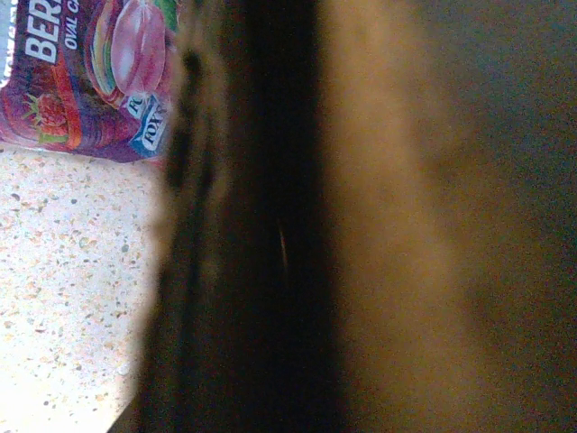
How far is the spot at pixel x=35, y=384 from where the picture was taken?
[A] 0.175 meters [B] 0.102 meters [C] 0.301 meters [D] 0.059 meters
[A] 0.175 meters
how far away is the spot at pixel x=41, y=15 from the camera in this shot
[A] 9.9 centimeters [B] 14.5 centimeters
[B] 14.5 centimeters
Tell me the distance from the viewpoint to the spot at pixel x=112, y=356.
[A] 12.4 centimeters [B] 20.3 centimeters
[B] 20.3 centimeters
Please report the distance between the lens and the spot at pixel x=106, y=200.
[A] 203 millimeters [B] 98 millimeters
[A] 203 millimeters
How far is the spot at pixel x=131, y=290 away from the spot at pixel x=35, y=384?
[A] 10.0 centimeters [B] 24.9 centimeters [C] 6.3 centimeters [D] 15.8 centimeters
[C] 6.3 centimeters
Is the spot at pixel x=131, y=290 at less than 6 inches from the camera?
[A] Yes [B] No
[B] No
